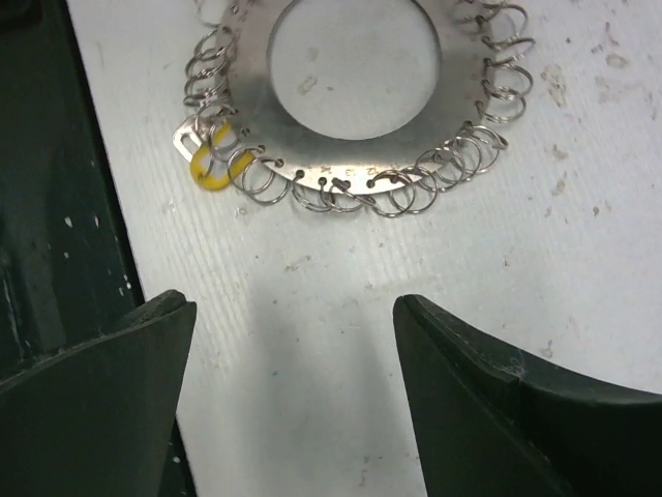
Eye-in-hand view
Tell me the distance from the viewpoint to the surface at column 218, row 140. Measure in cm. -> 22.3 cm
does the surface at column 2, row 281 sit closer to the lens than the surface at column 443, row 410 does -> No
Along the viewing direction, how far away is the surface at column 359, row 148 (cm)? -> 22.4 cm
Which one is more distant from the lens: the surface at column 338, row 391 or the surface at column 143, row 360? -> The surface at column 338, row 391
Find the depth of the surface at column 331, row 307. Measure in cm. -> 21.7 cm
